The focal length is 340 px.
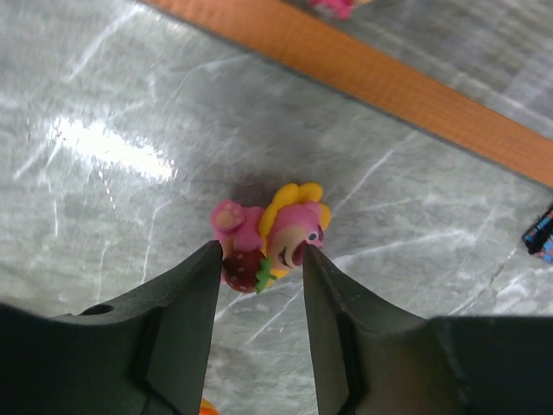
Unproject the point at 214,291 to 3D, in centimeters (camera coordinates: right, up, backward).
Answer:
(-2.4, -3.3, -13.4)

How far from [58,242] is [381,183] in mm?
178

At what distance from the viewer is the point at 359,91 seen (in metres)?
0.144

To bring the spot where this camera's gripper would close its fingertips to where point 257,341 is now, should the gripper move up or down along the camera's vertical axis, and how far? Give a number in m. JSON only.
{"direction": "down", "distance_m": 0.070}

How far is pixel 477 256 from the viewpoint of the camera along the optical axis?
0.223 metres

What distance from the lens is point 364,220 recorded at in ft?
0.651

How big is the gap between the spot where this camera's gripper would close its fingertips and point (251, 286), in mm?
18

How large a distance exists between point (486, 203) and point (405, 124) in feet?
0.260

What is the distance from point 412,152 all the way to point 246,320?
0.466 feet

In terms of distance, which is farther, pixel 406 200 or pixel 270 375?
pixel 270 375

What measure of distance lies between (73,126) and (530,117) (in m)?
0.238

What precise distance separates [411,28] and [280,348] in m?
0.204

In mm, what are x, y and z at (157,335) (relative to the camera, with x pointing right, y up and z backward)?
(-24, -26, -69)

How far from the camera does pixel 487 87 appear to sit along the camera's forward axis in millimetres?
176

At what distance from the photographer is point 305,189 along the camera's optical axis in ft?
0.555

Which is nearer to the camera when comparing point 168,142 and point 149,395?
point 149,395

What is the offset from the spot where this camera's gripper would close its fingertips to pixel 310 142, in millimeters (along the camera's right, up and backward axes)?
(24, 52, -25)

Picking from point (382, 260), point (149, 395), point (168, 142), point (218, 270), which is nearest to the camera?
point (149, 395)

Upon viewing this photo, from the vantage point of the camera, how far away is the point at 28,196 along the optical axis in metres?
0.165

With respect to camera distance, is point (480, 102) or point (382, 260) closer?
point (480, 102)

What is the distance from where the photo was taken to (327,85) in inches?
6.47

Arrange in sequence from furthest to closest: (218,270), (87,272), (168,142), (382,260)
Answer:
(382,260), (87,272), (168,142), (218,270)

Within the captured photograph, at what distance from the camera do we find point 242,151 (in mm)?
172

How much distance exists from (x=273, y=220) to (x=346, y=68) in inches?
2.85

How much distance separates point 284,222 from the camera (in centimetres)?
15.5

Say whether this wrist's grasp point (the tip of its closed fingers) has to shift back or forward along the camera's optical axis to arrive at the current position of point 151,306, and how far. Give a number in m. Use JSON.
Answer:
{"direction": "back", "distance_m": 0.072}

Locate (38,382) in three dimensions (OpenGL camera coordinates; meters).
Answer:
(-0.028, -0.021, -0.040)
